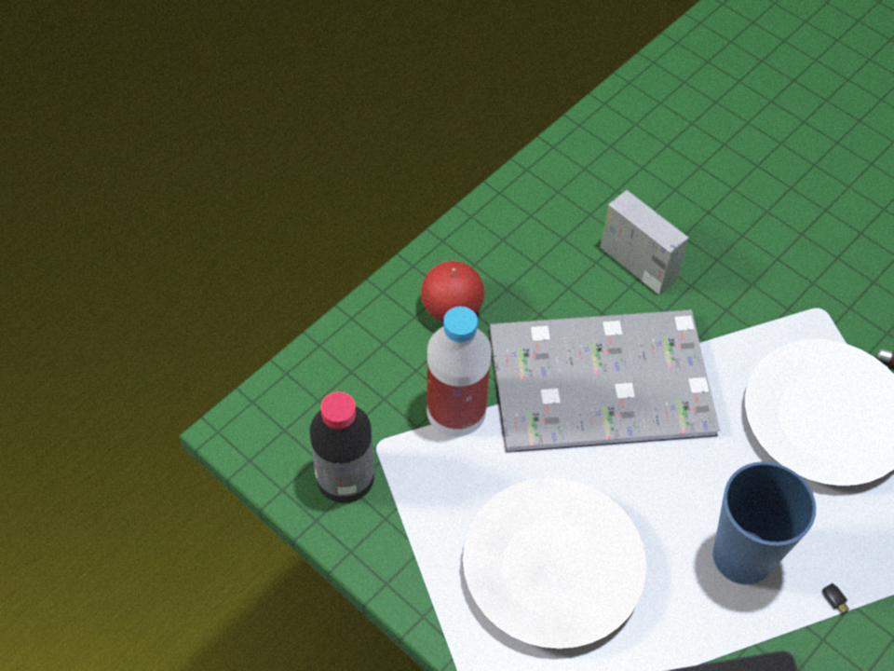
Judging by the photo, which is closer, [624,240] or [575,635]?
[575,635]

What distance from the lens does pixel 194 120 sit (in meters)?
2.645

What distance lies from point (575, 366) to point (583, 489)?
142mm

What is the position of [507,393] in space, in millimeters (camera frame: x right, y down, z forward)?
(60, 58, 1317)

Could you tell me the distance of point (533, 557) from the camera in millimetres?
1229

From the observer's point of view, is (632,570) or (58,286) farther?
(58,286)

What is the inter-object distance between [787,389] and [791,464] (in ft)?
0.311

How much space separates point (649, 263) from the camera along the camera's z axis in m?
1.378

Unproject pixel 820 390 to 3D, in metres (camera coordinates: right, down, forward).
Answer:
(0.377, 0.056, 1.334)

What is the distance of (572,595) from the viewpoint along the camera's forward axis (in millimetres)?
1209

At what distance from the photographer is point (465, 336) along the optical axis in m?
1.180

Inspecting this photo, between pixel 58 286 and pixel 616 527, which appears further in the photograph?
pixel 58 286

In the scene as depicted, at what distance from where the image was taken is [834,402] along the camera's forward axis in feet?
4.353

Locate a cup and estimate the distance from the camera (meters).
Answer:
[764, 515], 1.220 meters

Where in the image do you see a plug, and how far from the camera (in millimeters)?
(835, 597), 1208 millimeters

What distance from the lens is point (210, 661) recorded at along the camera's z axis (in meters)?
2.039

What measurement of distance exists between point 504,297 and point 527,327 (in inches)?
2.06

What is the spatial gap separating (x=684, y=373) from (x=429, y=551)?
0.319 metres

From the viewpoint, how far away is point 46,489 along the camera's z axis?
2.194m
